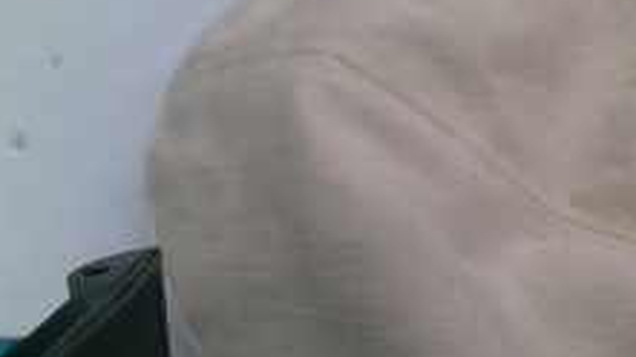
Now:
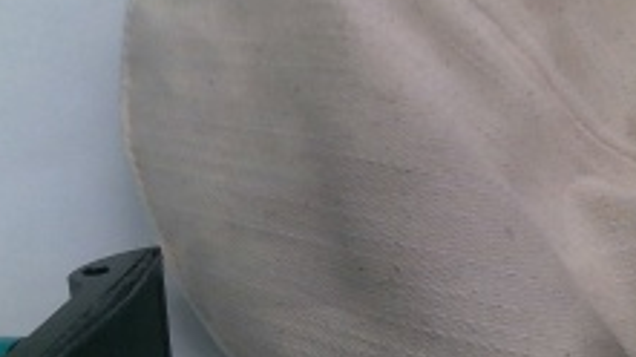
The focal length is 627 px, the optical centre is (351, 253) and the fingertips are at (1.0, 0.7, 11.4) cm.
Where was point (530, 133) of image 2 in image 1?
[479, 208]
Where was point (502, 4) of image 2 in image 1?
[440, 107]
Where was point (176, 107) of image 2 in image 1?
[191, 224]
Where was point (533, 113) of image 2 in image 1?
[479, 191]
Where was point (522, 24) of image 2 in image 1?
[461, 121]
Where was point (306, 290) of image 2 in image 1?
[310, 354]
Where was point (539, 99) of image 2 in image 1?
[483, 179]
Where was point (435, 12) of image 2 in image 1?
[380, 118]
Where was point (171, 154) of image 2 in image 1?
[192, 262]
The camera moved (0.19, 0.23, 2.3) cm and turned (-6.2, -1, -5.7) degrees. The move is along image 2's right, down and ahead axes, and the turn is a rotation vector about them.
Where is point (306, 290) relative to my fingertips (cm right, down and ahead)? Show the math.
In image 1: (310, 354)
Lens distortion: small
Corrected for the turn = (310, 354) rotated by (6.2, 1, 5.7) degrees = (315, 281)
Shift in x = 315 - 306 = 9 px, too small to triangulate
Depth by eye ≈ 9.0 cm
Right of the camera = (x - centre x) · depth / focal length = (306 - 351) · 9.0 / 627 = -0.6 cm
Down from the camera = (y - centre y) · depth / focal length = (290 - 253) · 9.0 / 627 = 0.5 cm
Offset = (right, down, depth) - fingertips = (-0.6, 0.5, 9.0) - (1.0, 0.7, 11.4) = (-1.6, -0.2, -2.4) cm
Between the fingers? yes
